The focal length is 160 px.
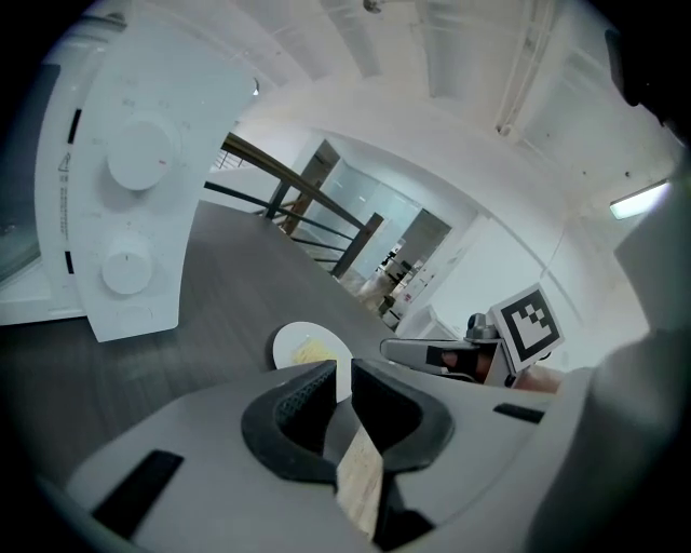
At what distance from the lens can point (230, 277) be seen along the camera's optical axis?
0.296 meters

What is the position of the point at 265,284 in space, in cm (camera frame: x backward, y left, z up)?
(-35.1, 18.1, -0.7)

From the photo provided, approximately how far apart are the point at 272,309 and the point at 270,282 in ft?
0.301

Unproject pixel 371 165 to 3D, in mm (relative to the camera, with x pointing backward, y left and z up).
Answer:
(-3627, -699, 2955)

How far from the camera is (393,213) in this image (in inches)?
159.31

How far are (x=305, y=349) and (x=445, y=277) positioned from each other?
2335mm

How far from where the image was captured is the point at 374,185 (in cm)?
417.1

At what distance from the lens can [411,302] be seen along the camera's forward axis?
287.0 cm

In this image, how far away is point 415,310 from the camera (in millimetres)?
2353

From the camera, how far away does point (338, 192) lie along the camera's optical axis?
4.551 meters

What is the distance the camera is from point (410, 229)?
3.998 meters

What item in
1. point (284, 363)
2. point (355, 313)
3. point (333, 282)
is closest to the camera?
point (284, 363)

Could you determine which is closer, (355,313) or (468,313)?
(355,313)

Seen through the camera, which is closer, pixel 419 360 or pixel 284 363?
pixel 419 360

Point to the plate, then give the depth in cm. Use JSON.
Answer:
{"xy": [311, 348], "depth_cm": 27.8}

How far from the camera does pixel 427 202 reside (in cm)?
342.3

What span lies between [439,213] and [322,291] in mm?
3991

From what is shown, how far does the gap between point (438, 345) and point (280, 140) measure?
5.071m
